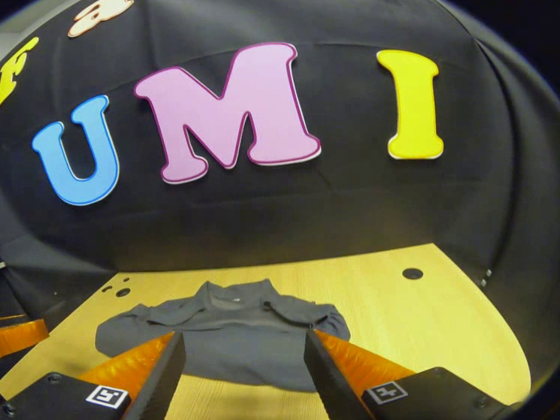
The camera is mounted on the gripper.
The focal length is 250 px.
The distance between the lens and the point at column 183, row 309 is 505mm.
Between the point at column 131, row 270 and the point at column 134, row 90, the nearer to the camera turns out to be the point at column 134, row 90.
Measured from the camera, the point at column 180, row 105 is 436mm away.
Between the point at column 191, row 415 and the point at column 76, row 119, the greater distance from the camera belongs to the point at column 76, row 119.
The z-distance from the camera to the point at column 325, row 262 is 653mm.
